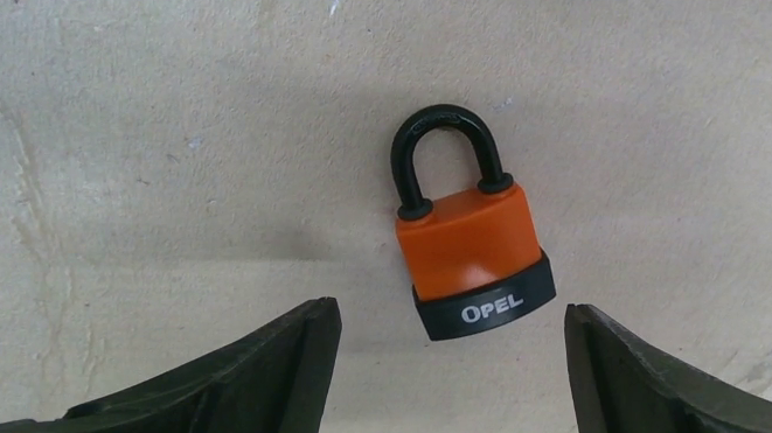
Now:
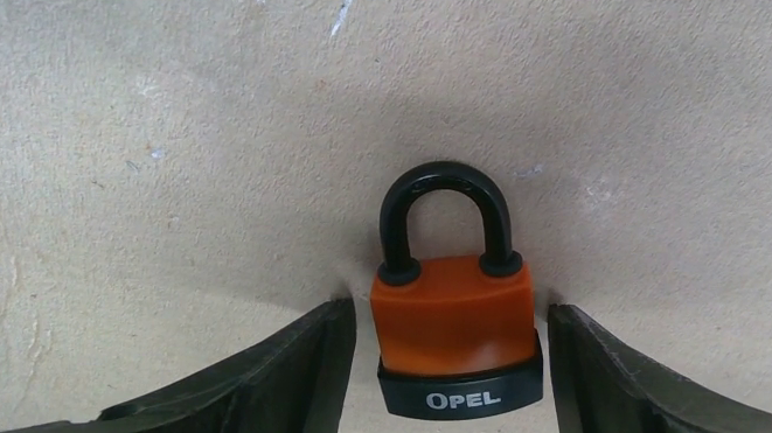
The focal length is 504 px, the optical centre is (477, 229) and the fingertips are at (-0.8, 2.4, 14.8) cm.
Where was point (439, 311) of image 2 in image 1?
[456, 230]
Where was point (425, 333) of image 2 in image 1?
[447, 253]
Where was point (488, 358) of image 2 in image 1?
[503, 265]
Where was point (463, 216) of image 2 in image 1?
[456, 154]
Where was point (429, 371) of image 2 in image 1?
[456, 290]
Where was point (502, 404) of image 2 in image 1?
[525, 304]
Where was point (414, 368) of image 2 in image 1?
[443, 290]
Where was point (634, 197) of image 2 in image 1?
[589, 113]
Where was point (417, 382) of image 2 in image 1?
[449, 301]
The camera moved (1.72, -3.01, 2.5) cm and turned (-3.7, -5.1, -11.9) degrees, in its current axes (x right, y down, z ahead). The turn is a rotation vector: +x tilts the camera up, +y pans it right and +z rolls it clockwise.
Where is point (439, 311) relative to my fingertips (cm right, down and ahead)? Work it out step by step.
Match in image 1: (456, 230)
Lens distortion: small
Without the rotation = (456, 230) rotated by (3.7, 5.1, 11.9) degrees = (504, 198)
Shift in y = 198 - 311 = -113 px
Pixels from centre = 198 - 229 = -31 px
Depth = (focal length * move down - pixels from centre * move ahead) / shift = (504 * (-3.01) - (-31) * 2.5) / (-113) = (-1517.04 - (-77.5)) / (-113) = -1439.54 / (-113) = 12.7 cm
Right of the camera = (x - centre x) * depth / focal length = (439 - 477) * 12.7 / 504 = -1.0 cm
Down from the camera = (y - centre y) * depth / focal length = (311 - 229) * 12.7 / 504 = 2.1 cm
Offset = (right, down, depth) - fingertips = (-1.0, 2.1, 12.7) - (-0.8, 2.4, 14.8) = (-0.2, -0.3, -2.1) cm
Is that point where the fingertips would close? no
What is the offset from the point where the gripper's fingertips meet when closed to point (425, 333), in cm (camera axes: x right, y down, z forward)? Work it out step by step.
Match in image 1: (447, 253)
Lens distortion: small
Without the rotation = (447, 253) rotated by (3.7, 5.1, 11.9) degrees = (491, 219)
Shift in y = 219 - 333 = -114 px
Pixels from centre = 219 - 229 = -10 px
Depth = (focal length * move down - pixels from centre * move ahead) / shift = (504 * (-3.01) - (-10) * 2.5) / (-114) = (-1517.04 - (-25)) / (-114) = -1492.04 / (-114) = 13.1 cm
Right of the camera = (x - centre x) * depth / focal length = (425 - 477) * 13.1 / 504 = -1.4 cm
Down from the camera = (y - centre y) * depth / focal length = (333 - 229) * 13.1 / 504 = 2.7 cm
Offset = (right, down, depth) - fingertips = (-1.4, 2.7, 13.1) - (-0.8, 2.4, 14.8) = (-0.6, 0.3, -1.7) cm
Is that point where the fingertips would close? maybe
